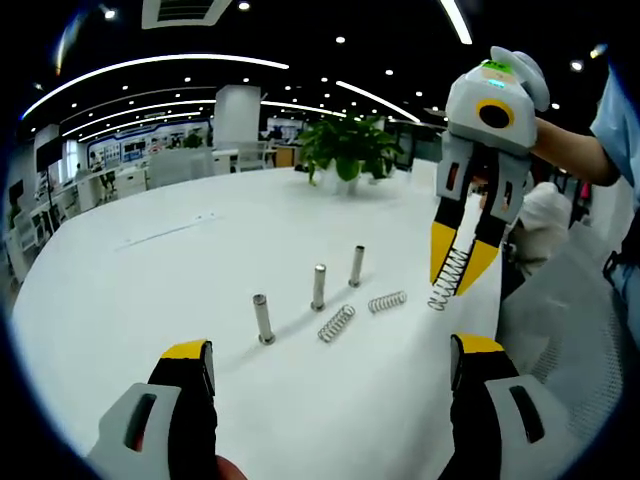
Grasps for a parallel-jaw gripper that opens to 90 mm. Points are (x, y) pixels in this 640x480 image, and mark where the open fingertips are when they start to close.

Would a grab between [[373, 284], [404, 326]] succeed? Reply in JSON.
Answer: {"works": false, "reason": "blocked"}

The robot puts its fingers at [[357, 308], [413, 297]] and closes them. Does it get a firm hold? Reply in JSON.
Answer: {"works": true}

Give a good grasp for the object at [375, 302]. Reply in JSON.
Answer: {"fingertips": [[380, 295], [394, 311]]}

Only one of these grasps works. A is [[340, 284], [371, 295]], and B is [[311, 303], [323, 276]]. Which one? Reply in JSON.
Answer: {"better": "B", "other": "misses"}

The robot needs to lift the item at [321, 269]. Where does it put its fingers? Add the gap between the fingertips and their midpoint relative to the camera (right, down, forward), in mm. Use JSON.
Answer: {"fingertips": [[293, 285], [344, 293]], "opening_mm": 58, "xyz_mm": [-12, 52, 236]}

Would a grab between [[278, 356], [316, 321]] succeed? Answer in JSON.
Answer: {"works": false, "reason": "misses"}

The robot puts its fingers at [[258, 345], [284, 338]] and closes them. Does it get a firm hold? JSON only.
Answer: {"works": false, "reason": "misses"}

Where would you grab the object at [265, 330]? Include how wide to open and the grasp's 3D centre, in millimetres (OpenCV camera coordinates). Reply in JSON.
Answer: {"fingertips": [[250, 326], [275, 316]], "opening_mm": 27, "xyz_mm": [-62, 74, 184]}

